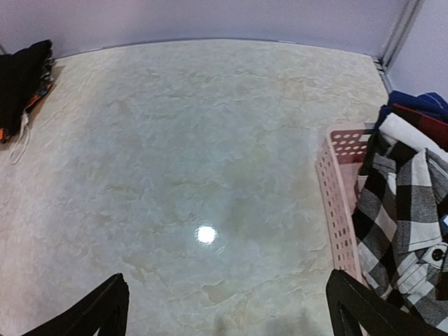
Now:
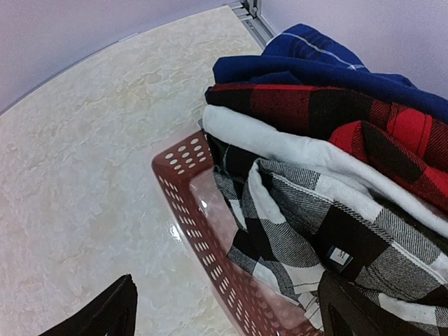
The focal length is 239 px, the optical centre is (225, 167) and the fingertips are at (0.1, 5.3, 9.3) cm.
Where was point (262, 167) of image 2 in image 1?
[427, 152]
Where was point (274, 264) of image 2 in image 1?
[404, 223]
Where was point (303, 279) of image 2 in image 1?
[424, 235]
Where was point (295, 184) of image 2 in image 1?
[440, 167]
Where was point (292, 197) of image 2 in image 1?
[436, 175]
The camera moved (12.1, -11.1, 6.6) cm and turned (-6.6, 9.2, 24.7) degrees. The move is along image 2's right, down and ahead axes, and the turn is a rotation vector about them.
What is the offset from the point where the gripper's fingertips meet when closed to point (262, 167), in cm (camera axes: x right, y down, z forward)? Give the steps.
Match in image 1: (427, 152)
Lens distortion: too large to triangulate
Estimated depth ≈ 13.6 cm
Right of the camera = (x - centre x) × depth / focal length = (262 - 225) × 13.6 / 239 = 2.1 cm
Down from the camera = (y - centre y) × depth / focal length = (167 - 167) × 13.6 / 239 = 0.0 cm
Offset = (right, down, depth) - fingertips = (2.1, 0.0, 13.6) - (0.1, 5.3, 9.3) = (2.0, -5.3, 4.3) cm
Between the fingers? no
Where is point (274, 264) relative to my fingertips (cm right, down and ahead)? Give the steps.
Match in image 1: (404, 223)
Lens distortion: too large to triangulate
Estimated depth ≈ 16.0 cm
Right of the camera ≈ 3.6 cm
Down from the camera ≈ 7.0 cm
Offset = (right, down, depth) - fingertips = (3.6, 7.0, 16.0) - (0.1, 5.3, 9.3) = (3.5, 1.7, 6.7) cm
Between the fingers? no
